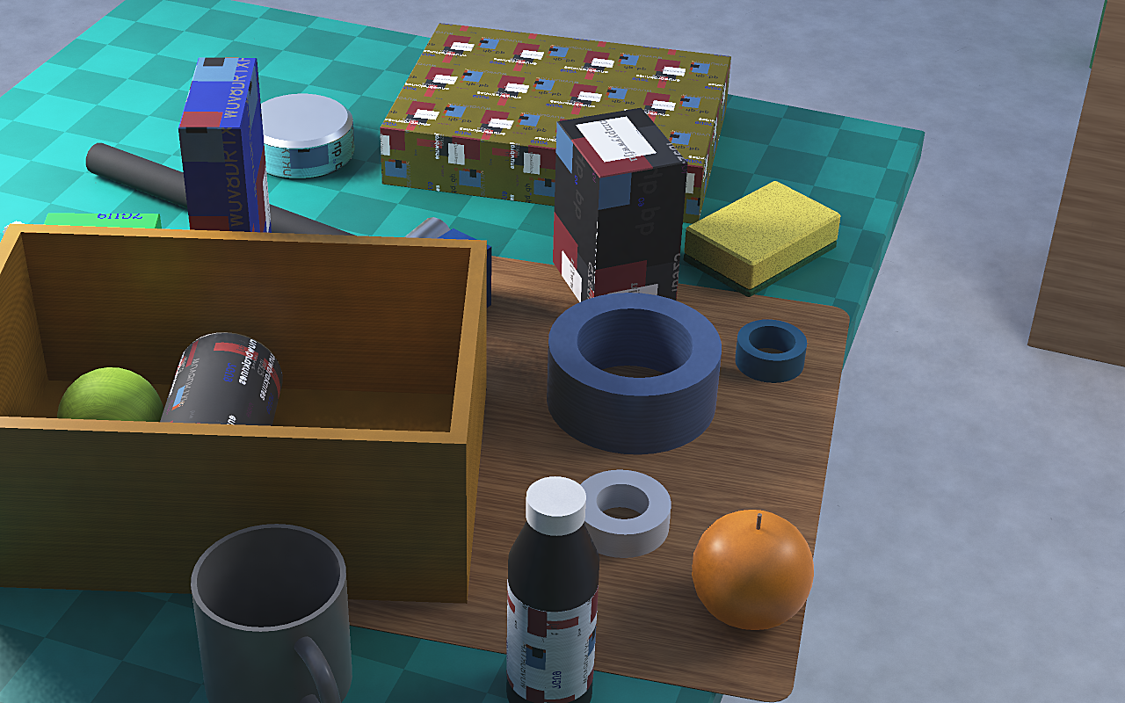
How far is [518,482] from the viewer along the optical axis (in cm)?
109.8

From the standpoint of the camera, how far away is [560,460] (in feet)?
3.663

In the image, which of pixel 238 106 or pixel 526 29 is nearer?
pixel 238 106

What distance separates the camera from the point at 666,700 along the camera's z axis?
95.7 centimetres

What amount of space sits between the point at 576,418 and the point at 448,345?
0.096 m

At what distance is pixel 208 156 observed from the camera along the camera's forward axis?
1087 millimetres

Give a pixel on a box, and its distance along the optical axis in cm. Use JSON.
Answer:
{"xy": [618, 206], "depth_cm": 118.6}

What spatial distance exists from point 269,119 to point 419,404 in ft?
1.148

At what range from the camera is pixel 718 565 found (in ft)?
3.180

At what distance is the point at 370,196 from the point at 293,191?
2.38 inches

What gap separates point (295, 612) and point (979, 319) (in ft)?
5.484

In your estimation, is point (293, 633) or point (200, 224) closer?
point (293, 633)

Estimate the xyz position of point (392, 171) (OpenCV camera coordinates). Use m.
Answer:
(-0.133, -0.141, 1.371)

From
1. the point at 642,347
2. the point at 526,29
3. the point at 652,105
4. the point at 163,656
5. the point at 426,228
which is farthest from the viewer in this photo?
the point at 526,29

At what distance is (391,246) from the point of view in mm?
1093

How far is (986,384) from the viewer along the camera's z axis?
2350 millimetres

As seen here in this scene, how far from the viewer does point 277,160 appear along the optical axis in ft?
4.492

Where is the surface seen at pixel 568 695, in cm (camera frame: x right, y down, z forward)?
(0.3, 18.3, 93.0)
